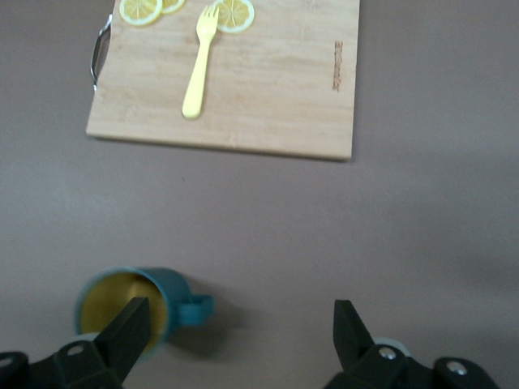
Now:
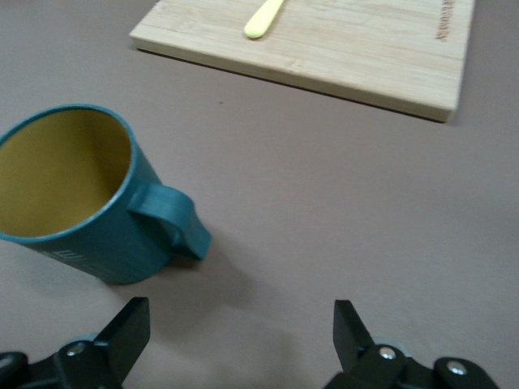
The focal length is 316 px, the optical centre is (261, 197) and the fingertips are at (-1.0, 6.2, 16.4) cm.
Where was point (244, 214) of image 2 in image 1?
[225, 266]
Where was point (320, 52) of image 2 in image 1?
[248, 121]
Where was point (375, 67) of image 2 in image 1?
[291, 129]
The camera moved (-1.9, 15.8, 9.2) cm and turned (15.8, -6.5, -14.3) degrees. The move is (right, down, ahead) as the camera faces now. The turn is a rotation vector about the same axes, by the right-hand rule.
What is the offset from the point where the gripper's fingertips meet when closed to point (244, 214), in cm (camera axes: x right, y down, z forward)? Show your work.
In image 1: (225, 266)
Lens distortion: small
Without the rotation = (225, 266) rotated by (-15.8, 6.5, 14.3) degrees = (230, 356)
Parallax in y = 356 - 214 = 142 px
Pixels from centre = 356 - 197 = 159 px
Depth = (focal length * move down - pixels from centre * move ahead) / parallax = (316 * 15.8 - 159 * 9.2) / 142 = (4992.8 - 1462.8) / 142 = 3530 / 142 = 24.9 cm
Right of the camera = (x - centre x) * depth / focal length = (244 - 261) * 24.9 / 316 = -1.3 cm
Down from the camera = (y - centre y) * depth / focal length = (214 - 197) * 24.9 / 316 = 1.3 cm
From the fingertips = (right, down, depth) - fingertips = (-1.3, 1.3, 24.9) - (-1.0, 6.2, 16.4) = (-0.3, -4.9, 8.5) cm
Would closing now pinch that exact spot? no
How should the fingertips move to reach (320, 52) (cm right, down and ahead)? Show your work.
In image 1: (248, 121)
Lens distortion: small
Without the rotation = (248, 121) rotated by (-15.8, 6.5, 14.3) degrees = (292, 212)
Parallax in y = 212 - 52 = 160 px
Pixels from centre = 212 - 197 = 15 px
Depth = (focal length * move down - pixels from centre * move ahead) / parallax = (316 * 15.8 - 15 * 9.2) / 160 = (4992.8 - 138) / 160 = 4854.8 / 160 = 30.3 cm
Right of the camera ≈ 5.7 cm
Down from the camera ≈ -14.1 cm
From the fingertips = (right, down, depth) - fingertips = (5.7, -14.1, 30.3) - (-1.0, 6.2, 16.4) = (6.7, -20.3, 13.9) cm
Would closing now pinch that exact spot? no
